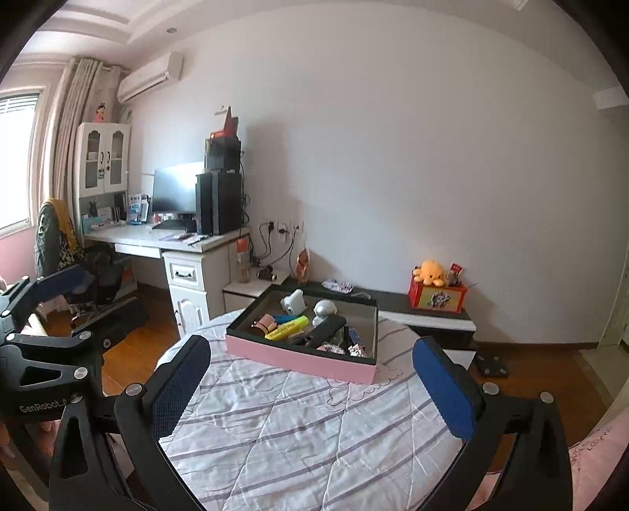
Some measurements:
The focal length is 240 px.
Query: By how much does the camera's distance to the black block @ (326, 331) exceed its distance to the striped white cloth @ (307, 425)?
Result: around 0.16 metres
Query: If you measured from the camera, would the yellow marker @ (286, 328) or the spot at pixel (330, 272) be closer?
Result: the yellow marker @ (286, 328)
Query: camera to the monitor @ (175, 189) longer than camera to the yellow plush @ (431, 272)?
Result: yes
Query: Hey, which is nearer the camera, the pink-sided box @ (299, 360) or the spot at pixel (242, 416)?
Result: the spot at pixel (242, 416)
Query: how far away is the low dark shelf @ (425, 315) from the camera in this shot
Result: around 1.21 metres
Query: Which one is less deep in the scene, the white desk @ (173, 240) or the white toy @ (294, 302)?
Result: the white toy
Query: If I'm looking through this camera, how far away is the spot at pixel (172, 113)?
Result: around 1.46 metres
